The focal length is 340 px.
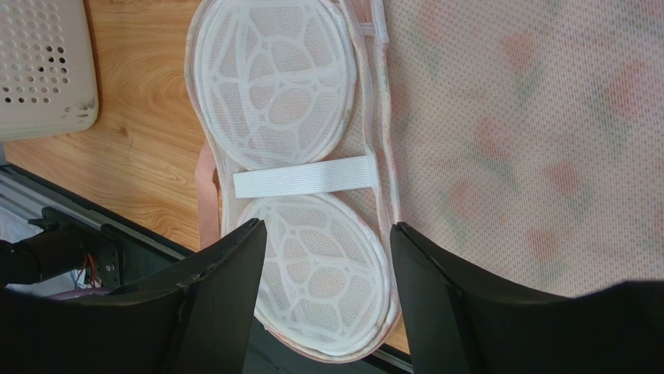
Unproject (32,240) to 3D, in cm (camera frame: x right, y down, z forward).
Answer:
(-39.0, 7.2, 43.7)

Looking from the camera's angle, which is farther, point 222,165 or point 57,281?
point 57,281

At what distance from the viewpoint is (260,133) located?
0.932 ft

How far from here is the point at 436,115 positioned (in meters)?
0.224

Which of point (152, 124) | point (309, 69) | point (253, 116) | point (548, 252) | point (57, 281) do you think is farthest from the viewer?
point (57, 281)

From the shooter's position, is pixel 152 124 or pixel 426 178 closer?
pixel 426 178

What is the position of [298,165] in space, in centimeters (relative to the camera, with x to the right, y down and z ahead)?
(-2.3, -1.5, 25.7)

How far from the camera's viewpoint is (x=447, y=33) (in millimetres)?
209

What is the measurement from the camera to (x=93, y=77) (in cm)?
38.5

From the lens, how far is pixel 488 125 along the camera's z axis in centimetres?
20.9

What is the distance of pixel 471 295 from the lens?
0.063m

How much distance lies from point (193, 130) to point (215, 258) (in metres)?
0.276

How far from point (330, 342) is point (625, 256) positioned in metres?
0.214

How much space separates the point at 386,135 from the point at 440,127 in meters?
0.036

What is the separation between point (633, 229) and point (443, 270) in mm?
175

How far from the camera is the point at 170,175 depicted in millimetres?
372

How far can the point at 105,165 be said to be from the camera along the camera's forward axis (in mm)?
432

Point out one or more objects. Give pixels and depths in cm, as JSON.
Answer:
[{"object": "bag", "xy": [292, 94], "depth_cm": 26.8}]
